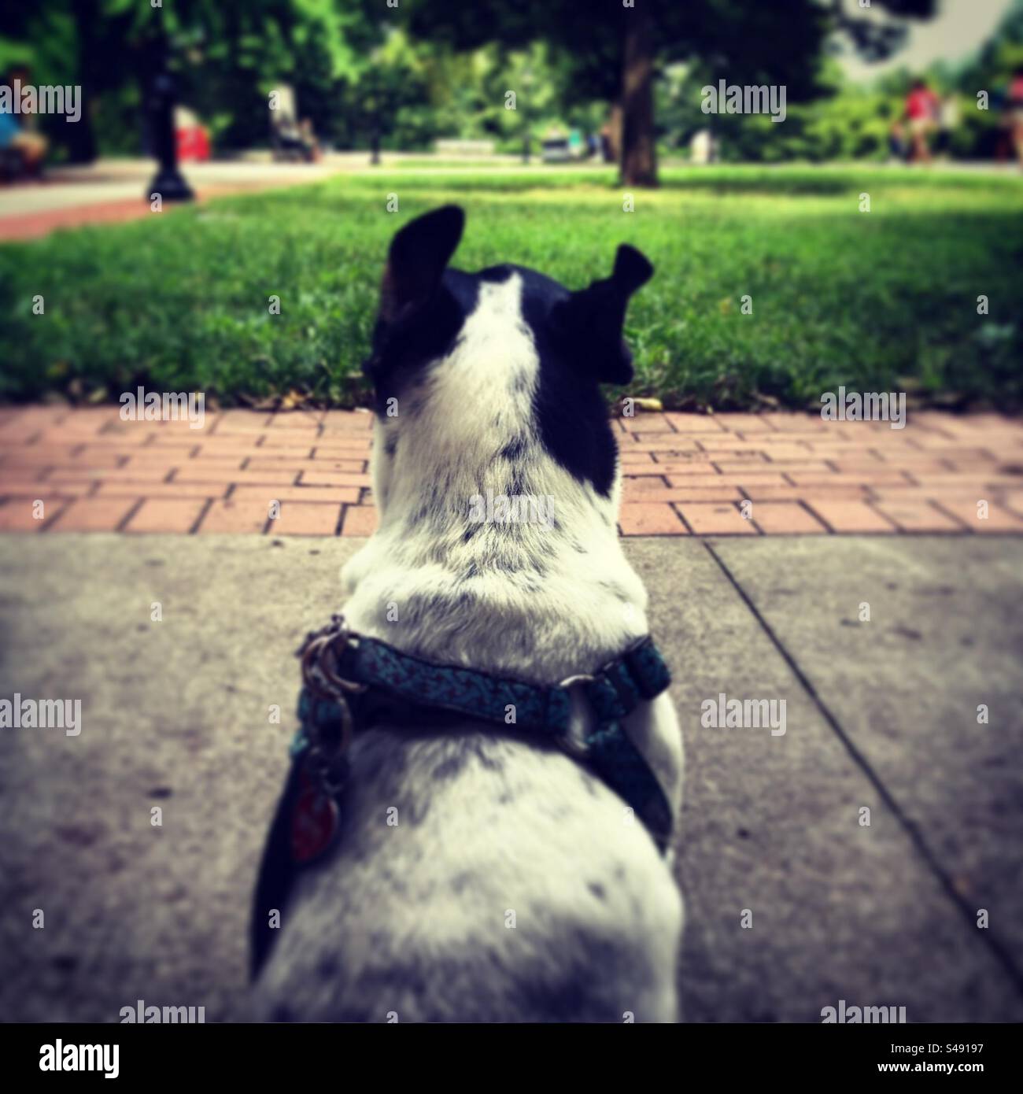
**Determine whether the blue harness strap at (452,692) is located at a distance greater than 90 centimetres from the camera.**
No.

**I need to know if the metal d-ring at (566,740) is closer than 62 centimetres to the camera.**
Yes.

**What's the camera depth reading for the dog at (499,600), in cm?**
45.1 centimetres.

